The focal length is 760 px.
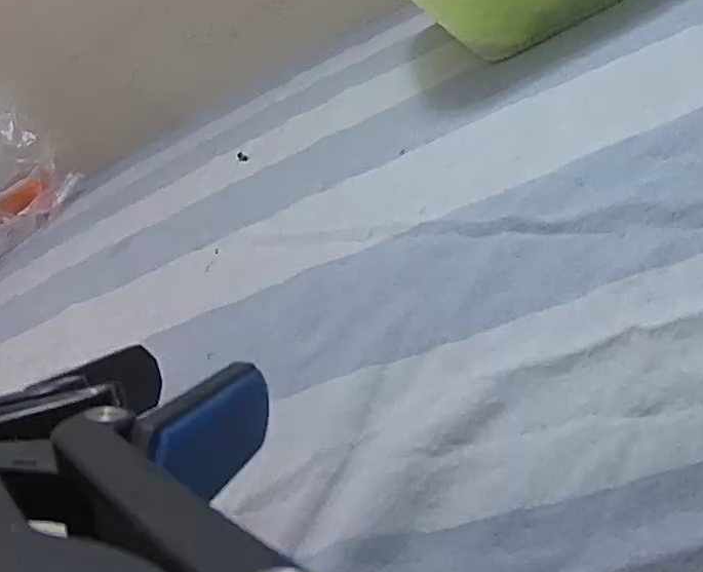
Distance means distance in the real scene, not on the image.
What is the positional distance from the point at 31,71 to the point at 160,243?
1.239ft

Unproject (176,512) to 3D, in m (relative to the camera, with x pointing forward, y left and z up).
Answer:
(0.075, 0.019, -0.023)

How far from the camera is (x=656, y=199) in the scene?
0.662 feet

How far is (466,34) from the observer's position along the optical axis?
0.337m

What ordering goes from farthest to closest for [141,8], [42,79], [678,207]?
[42,79], [141,8], [678,207]

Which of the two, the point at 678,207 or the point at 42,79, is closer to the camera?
the point at 678,207

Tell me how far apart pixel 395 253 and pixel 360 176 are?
0.075 meters

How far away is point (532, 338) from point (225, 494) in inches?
4.02

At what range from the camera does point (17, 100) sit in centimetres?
69.9

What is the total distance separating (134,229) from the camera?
0.474 m

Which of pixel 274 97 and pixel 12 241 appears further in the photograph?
pixel 12 241

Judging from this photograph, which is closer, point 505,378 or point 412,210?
point 505,378

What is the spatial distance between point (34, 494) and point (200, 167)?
421 mm

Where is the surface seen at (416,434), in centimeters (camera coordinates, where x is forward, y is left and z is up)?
(19.5, -1.6, -3.8)

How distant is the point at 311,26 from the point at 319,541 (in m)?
0.511

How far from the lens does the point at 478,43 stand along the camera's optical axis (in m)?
0.339

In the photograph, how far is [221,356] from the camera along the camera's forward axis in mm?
280

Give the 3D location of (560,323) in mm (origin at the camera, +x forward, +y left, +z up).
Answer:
(193, -54, -10)

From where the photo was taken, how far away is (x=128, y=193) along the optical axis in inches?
22.27

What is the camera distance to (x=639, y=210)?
0.669 ft

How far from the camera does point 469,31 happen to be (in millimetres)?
333

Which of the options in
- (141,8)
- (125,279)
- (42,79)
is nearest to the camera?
(125,279)
